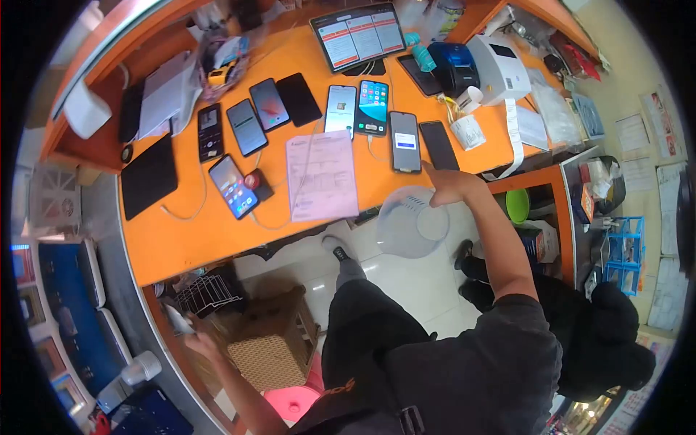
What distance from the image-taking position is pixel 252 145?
0.492 m

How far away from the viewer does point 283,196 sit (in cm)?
50.4

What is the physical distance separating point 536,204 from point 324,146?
4.665 ft

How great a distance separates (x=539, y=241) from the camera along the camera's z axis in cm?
98.9

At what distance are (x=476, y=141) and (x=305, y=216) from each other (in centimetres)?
49.4

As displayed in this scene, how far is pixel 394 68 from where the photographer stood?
21.76 inches

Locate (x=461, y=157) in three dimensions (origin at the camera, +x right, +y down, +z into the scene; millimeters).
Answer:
(305, -180, 567)

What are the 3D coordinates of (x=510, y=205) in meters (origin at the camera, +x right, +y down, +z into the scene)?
(0.940, -0.089, 1.103)

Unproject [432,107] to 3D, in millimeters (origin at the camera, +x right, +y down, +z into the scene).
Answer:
(226, -327, 558)

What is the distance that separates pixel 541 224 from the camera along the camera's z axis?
1.005 meters

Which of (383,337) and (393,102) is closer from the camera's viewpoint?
(383,337)

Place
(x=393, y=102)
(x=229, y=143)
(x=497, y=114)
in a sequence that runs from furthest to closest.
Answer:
(x=497, y=114)
(x=393, y=102)
(x=229, y=143)

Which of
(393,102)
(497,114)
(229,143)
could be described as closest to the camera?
(229,143)

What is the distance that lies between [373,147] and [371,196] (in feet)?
0.398

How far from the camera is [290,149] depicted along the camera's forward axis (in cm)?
50.5

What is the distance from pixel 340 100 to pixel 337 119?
0.058m

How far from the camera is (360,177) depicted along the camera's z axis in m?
0.526

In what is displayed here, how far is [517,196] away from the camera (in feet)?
3.651

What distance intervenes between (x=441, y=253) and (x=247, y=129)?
4.517 feet

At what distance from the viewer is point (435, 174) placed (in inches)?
16.78

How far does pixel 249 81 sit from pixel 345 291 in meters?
0.747
